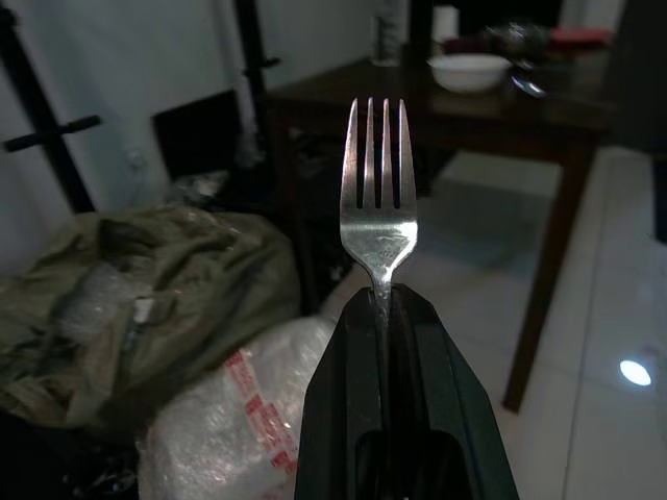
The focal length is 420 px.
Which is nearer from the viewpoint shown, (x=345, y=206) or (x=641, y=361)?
(x=345, y=206)

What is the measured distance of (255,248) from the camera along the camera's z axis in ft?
2.92

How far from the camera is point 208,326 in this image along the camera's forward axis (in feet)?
2.50

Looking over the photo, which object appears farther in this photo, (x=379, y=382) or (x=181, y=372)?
(x=181, y=372)

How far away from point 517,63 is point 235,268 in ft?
2.50

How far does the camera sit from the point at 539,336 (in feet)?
2.69

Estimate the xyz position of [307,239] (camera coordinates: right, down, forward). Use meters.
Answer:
(-0.065, -0.014, 1.061)

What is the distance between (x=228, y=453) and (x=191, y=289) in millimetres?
289

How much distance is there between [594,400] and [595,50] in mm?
851

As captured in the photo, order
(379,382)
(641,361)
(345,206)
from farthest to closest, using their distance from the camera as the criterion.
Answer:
1. (641,361)
2. (345,206)
3. (379,382)

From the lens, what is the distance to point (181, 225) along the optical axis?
3.136ft

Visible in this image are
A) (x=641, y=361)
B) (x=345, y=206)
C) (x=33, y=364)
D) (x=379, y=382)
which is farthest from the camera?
(x=641, y=361)

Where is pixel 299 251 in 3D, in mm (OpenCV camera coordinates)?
(-85, 17, 1056)

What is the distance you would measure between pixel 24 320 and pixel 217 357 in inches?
12.54

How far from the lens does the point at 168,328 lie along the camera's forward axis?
2.361 ft

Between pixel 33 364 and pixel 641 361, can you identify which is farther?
pixel 641 361

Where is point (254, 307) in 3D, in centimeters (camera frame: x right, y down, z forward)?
(-15.9, 12.7, 85.1)

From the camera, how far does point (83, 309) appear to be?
29.98 inches

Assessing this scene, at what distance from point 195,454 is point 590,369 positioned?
0.90 m

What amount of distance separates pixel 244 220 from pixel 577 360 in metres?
0.88

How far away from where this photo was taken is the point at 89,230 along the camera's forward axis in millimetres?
822

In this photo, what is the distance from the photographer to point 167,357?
71.1 centimetres

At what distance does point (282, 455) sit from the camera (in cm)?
68.8
